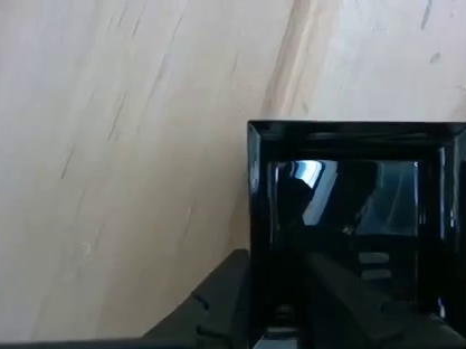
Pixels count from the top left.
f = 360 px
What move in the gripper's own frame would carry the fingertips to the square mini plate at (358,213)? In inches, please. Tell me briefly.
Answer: 0.8 inches right, 0.7 inches up and 0.1 inches back in the hand's frame.
